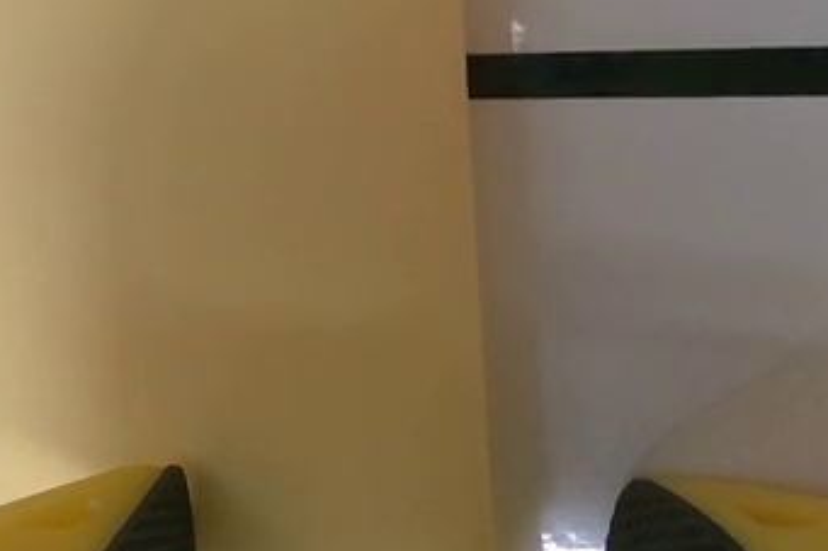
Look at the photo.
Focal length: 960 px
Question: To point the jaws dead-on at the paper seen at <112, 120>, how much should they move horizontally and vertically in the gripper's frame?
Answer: 3.0 centimetres left, then 3.3 centimetres up.

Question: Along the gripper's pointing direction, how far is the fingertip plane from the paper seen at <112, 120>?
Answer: 1.8 centimetres.

